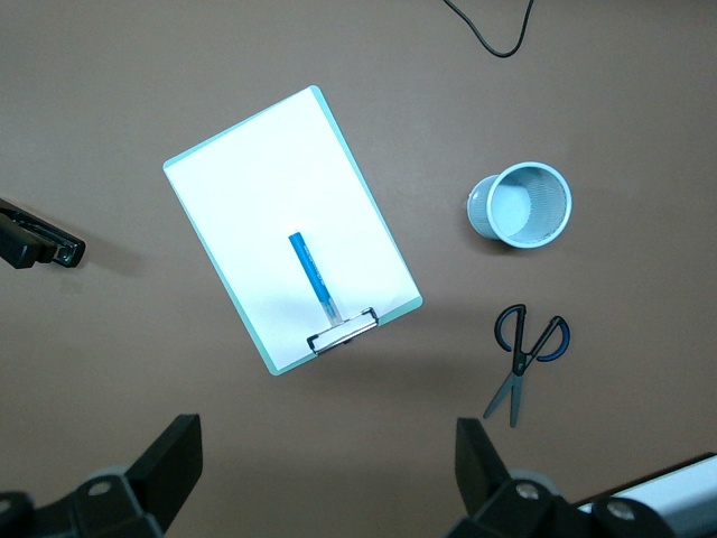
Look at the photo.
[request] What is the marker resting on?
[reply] The marker is lying on the clipboard.
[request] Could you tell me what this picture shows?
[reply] A robot's gripper is seen above a brownish-grey surface holding a clipboard with a blue marker, a light blue mesh cup, a pair of scissors and a few partly visible items at the edges.
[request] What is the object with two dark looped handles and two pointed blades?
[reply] It is a pair of scissors.
[request] Find the real distance, not the image one, between the white clipboard at column 258, row 191 and the blue marker at column 313, row 272.
[reply] It comes to 12.6 cm.
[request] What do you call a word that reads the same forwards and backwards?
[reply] It is called a palindrome.
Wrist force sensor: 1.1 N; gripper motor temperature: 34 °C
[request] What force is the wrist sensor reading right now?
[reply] 1.1 N
